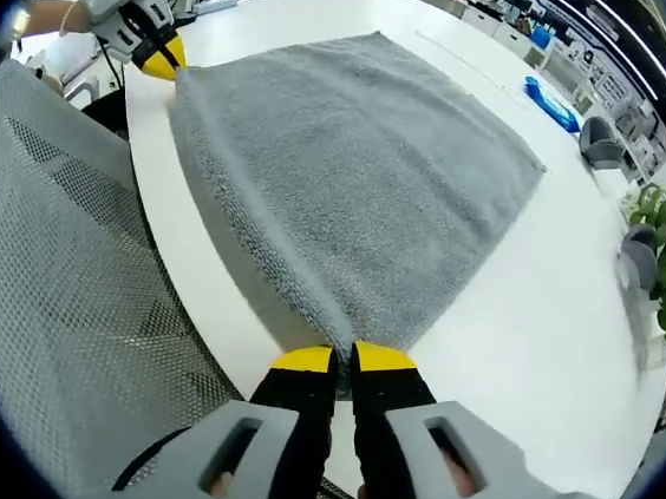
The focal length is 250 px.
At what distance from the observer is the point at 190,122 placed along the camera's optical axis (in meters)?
0.181

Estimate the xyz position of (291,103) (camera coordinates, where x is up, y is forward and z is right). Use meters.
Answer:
(0.139, 0.207, -0.041)

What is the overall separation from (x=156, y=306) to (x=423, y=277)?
18.0 centimetres

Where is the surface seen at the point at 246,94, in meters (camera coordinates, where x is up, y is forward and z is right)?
(0.155, 0.207, -0.089)

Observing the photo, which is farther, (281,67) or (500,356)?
(281,67)

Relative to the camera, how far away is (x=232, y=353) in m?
0.132

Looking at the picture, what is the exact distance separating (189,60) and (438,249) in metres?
0.405

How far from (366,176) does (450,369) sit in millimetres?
155

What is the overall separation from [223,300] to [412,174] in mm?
171

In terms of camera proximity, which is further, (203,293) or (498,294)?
(498,294)

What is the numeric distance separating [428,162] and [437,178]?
18 millimetres

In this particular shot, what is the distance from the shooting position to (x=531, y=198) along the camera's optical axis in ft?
0.704

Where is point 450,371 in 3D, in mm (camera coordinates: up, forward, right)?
(-84, 141, 78)

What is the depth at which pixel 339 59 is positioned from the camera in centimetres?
24.6

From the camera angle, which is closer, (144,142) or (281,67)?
(144,142)

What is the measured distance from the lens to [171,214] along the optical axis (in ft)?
0.520

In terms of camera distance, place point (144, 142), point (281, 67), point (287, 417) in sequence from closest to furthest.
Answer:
point (287, 417) → point (144, 142) → point (281, 67)

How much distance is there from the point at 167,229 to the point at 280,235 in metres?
0.088

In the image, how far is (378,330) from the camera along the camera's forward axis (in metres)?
0.146

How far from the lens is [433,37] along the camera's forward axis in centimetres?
38.5

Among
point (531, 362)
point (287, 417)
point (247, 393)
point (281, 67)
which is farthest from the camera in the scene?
point (281, 67)

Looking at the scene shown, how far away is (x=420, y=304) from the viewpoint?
15.5 centimetres

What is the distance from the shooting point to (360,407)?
6.9cm
